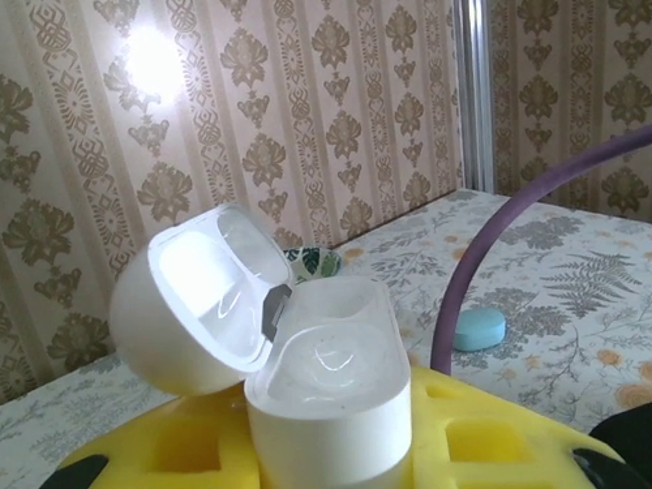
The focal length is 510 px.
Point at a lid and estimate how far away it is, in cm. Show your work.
Location: (200, 299)
Edges: (159, 233), (245, 376)
Apparent size = sqrt((245 - 159)^2 + (376 - 233)^2) = 167 px
Physical size: about 2.2 cm
Distance from the camera = focal length * physical size / apparent size = 510 * 2.2 / 167 = 6.7 cm
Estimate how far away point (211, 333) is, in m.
0.06
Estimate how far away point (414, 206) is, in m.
0.89
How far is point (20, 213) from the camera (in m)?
0.52
